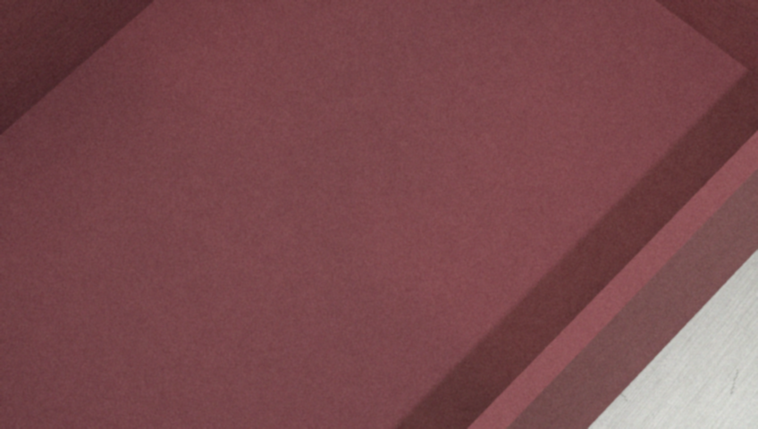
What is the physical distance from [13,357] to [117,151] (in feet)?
0.214

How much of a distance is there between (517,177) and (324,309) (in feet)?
0.213

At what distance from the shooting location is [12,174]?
0.632m

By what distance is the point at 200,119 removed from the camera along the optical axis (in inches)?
25.23

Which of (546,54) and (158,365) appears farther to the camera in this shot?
(546,54)

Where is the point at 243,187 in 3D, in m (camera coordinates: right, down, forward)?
(-0.036, -0.007, 0.631)

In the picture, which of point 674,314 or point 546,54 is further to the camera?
point 546,54

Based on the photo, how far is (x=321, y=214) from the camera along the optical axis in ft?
2.059

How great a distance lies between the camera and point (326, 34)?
0.654 meters

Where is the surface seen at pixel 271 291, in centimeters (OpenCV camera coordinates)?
(-2.8, 2.0, 61.7)

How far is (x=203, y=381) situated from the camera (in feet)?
1.985

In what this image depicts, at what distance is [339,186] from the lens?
0.632m

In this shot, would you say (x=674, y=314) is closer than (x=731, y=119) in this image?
Yes

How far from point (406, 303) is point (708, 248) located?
0.085m

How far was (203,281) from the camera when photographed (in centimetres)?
61.8

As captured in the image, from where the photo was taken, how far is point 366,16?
657 millimetres

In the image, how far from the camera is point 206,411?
0.601 m

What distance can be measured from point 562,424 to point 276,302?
8.7cm

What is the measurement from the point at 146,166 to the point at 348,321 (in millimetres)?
71

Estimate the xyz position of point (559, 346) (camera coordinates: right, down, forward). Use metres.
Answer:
(0.041, 0.030, 0.540)

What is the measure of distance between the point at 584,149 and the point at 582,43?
0.111 ft
